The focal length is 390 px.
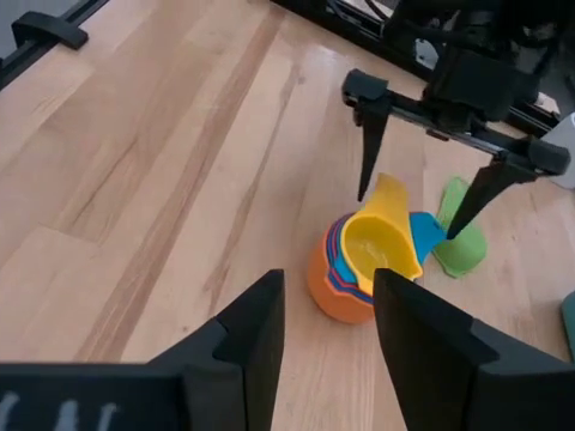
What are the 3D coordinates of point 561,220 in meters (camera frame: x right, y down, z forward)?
(0.377, 0.007, 0.528)

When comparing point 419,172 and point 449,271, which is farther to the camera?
point 419,172

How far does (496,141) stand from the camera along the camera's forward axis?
305 mm

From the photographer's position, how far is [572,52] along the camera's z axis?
3389mm

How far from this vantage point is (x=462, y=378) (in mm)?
60

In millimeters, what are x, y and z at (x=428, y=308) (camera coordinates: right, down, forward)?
(28, 19, 78)

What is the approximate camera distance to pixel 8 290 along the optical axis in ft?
0.799

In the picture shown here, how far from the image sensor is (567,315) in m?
0.408

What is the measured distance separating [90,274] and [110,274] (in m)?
0.013

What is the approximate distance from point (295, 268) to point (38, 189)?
20.6cm

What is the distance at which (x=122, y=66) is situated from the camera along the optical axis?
0.387 m

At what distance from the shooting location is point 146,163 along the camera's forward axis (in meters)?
0.334

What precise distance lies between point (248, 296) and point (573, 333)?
1.461 ft

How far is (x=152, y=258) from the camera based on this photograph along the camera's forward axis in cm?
29.0

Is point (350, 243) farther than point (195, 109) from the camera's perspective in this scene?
No

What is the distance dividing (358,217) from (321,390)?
13.0 centimetres

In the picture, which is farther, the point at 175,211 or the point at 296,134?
the point at 296,134
